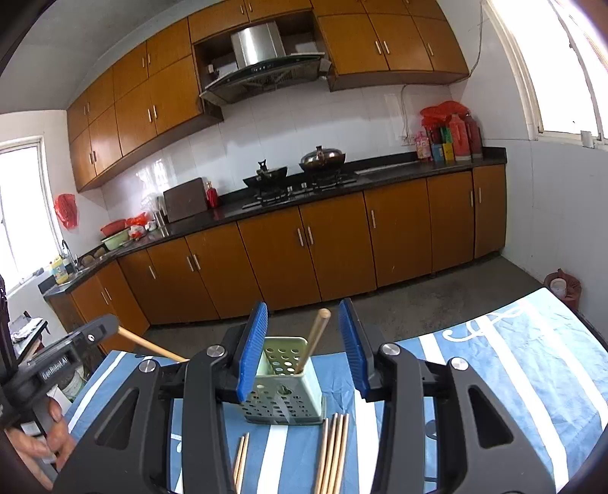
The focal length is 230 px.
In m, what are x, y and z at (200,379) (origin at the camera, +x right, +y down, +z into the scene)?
(-0.034, 0.043, 0.062)

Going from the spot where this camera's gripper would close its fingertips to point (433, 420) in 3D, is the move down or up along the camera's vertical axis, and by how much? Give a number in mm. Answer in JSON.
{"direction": "down", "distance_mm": 207}

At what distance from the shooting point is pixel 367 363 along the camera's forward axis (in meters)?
0.073

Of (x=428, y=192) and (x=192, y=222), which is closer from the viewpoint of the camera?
(x=428, y=192)

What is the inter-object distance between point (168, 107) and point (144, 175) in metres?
0.849

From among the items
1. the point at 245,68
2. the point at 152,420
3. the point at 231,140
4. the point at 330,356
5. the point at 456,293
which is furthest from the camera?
the point at 231,140

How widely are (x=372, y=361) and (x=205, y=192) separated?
2.008 m

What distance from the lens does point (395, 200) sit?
1.298 m

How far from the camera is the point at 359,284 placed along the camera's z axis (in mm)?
1509

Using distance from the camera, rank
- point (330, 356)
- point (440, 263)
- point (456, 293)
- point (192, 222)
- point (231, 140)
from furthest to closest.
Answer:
point (231, 140) > point (192, 222) > point (440, 263) > point (456, 293) > point (330, 356)

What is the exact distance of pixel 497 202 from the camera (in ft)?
4.099

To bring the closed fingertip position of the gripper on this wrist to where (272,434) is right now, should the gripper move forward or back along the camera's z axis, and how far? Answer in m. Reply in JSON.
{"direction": "forward", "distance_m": 0.140}

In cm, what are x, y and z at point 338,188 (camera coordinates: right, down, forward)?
(19.6, -33.6, 131.2)

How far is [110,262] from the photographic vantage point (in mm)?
1392

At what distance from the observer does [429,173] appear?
123.0cm

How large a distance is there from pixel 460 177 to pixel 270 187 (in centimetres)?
126.7

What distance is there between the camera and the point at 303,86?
61.02 inches

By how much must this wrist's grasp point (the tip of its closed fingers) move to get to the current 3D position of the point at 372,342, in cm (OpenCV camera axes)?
(2.6, 0.1, -4.6)

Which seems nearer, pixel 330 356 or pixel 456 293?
pixel 330 356

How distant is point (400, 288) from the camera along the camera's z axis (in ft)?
5.031

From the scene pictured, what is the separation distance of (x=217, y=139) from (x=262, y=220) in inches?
37.13

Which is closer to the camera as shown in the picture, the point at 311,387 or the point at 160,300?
the point at 311,387

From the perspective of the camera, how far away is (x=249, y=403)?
0.879ft

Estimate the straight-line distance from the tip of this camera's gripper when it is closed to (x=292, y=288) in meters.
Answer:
1.410

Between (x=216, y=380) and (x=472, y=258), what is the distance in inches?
73.60

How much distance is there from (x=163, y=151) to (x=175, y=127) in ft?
1.759

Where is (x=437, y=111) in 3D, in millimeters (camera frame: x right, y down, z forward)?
(1070, -1082, 1422)
